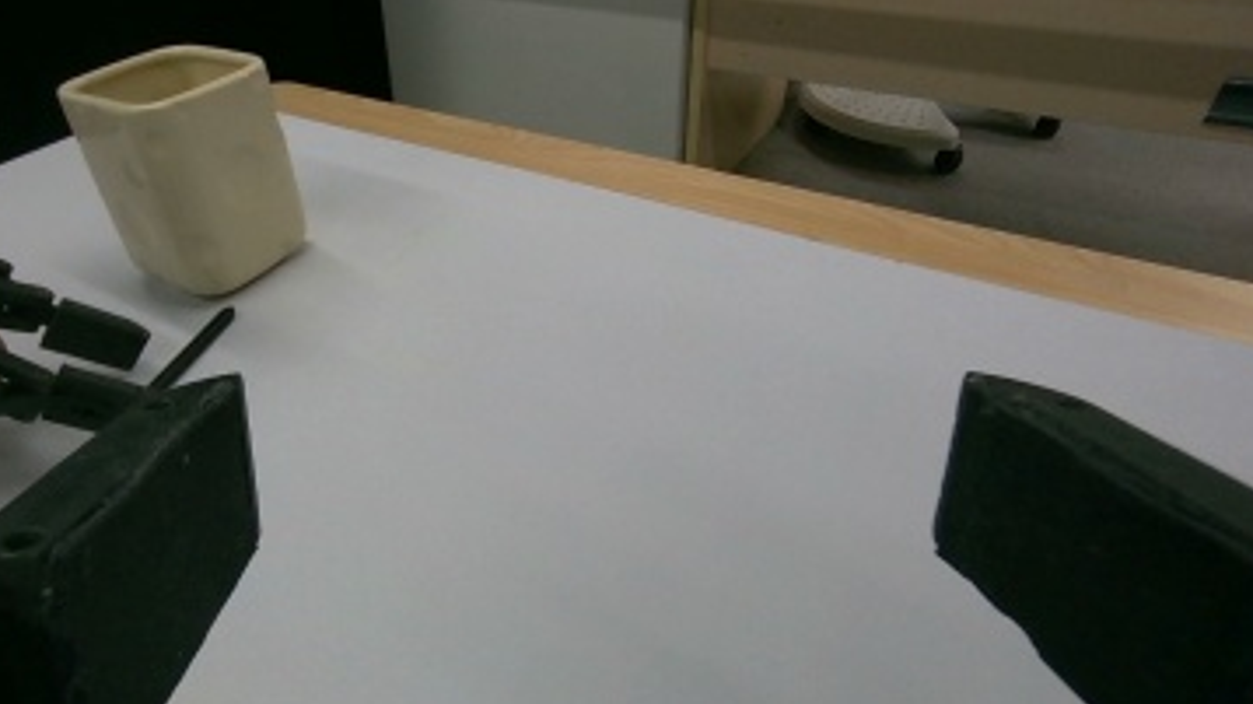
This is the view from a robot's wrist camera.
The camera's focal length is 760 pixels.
Does hugging the right side of the frame give more or less clearance from the cup than hugging the left side?
Answer: more
If each half of the frame held a separate inventory, which half's inventory, left or right, would be missing the cup?
Answer: right
